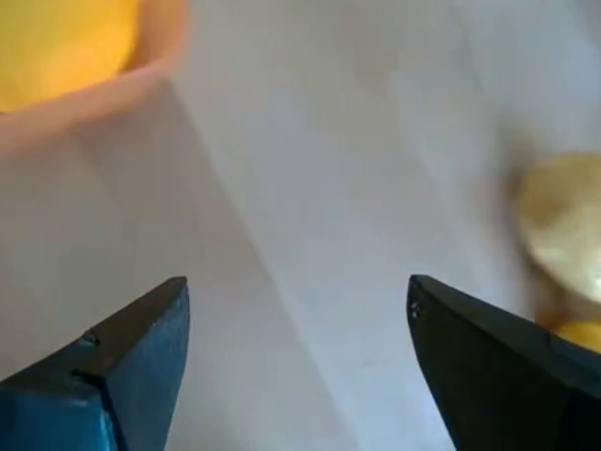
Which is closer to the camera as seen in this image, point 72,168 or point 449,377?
point 449,377

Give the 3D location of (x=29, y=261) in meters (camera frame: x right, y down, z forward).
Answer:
(-0.115, 0.015, 0.173)

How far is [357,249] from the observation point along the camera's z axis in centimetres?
22.1

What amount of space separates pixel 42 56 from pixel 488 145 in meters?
0.213

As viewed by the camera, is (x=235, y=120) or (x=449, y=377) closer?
(x=449, y=377)

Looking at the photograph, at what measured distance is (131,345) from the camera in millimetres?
68

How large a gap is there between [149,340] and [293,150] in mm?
147

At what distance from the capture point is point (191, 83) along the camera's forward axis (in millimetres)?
193

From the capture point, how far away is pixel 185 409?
19.6cm

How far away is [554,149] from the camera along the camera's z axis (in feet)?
0.841

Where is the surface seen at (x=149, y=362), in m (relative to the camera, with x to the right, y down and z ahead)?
(-0.027, 0.024, 0.075)

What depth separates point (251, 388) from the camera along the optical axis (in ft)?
0.675

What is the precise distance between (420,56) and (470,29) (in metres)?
0.033

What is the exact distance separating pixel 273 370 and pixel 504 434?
147 millimetres

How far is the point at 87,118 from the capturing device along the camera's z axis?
0.178 metres

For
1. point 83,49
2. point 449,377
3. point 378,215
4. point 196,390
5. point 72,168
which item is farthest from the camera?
point 378,215

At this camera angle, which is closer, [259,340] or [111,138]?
[111,138]

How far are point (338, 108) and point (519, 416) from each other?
0.556ft

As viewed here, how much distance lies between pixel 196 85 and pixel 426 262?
14.4 centimetres

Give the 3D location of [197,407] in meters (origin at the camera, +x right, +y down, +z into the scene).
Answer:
(-0.048, 0.084, 0.198)

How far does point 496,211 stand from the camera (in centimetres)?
24.6

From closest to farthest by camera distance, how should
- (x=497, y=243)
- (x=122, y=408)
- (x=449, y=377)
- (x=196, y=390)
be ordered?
1. (x=122, y=408)
2. (x=449, y=377)
3. (x=196, y=390)
4. (x=497, y=243)

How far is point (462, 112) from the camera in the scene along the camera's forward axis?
23.8 cm
